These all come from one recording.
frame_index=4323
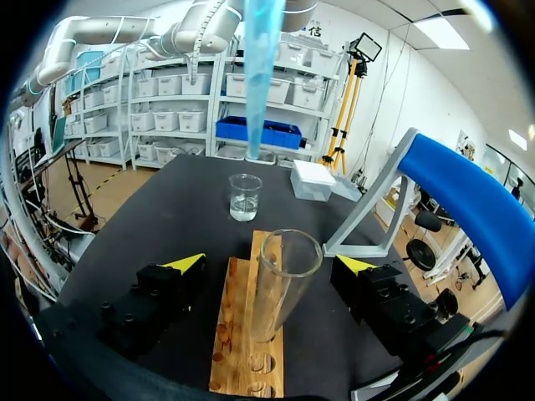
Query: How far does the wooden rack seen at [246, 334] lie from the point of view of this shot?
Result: 0.4 feet
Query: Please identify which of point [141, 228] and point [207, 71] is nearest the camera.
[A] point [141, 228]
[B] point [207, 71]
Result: A
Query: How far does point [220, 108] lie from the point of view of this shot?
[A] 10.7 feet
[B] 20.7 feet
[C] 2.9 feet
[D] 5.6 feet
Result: D
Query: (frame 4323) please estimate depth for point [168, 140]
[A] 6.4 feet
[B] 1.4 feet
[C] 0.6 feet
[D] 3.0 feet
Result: A
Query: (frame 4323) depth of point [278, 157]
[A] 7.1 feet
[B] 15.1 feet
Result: A
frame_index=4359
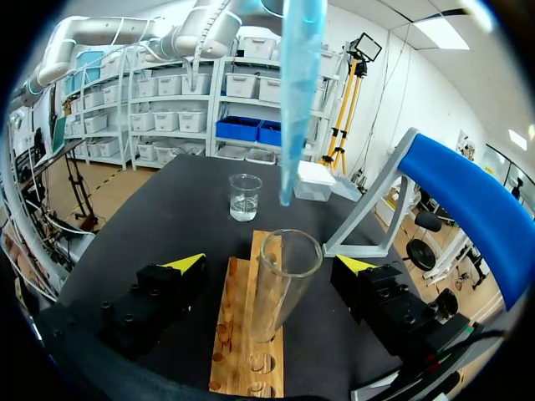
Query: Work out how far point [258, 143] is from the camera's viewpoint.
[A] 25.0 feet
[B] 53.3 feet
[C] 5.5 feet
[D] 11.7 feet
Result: C
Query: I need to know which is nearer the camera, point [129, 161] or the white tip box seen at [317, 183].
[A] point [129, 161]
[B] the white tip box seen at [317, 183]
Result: B
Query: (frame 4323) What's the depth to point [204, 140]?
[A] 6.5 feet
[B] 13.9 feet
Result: A
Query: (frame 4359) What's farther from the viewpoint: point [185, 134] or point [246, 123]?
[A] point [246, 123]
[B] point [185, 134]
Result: A
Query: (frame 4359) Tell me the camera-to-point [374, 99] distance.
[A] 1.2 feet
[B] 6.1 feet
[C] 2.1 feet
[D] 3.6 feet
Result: B
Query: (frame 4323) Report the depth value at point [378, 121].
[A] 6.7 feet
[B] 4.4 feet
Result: A
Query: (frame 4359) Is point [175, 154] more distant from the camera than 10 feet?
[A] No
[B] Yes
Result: A
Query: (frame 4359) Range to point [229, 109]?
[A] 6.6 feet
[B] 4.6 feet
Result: A
